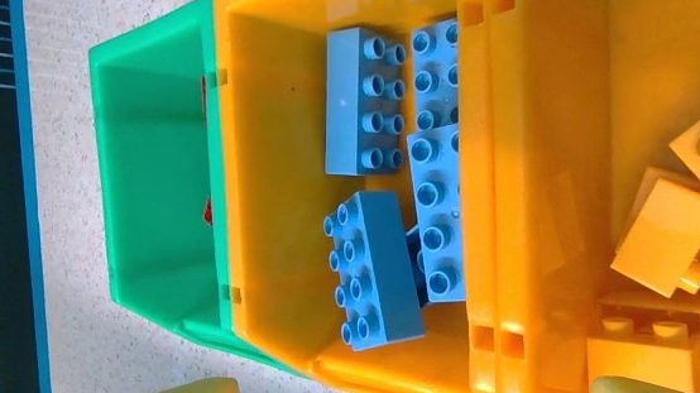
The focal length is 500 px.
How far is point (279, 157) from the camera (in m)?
0.211
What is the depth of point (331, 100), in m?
0.222
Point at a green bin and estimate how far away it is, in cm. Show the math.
Location: (152, 161)
Edge pixels: (136, 28), (203, 344)
Size in the image = √((203 - 136)² + (344 - 28)²) = 323 px
True size ≈ 18.4 cm
Depth = focal length · true size / size in the image = 500 · 18.4 / 323 = 28.5 cm
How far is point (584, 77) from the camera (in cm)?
15.7
